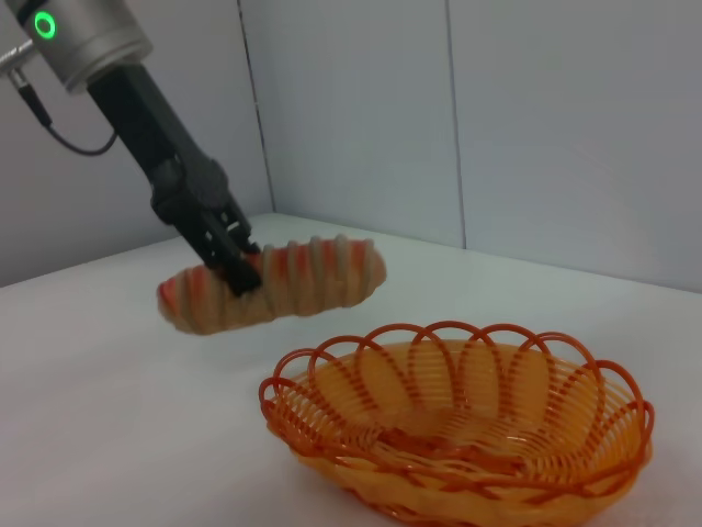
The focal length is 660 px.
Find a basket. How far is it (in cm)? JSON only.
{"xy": [461, 423], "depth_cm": 36.5}
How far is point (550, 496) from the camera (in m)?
0.257
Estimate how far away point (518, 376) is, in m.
0.361
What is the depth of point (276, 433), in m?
0.307
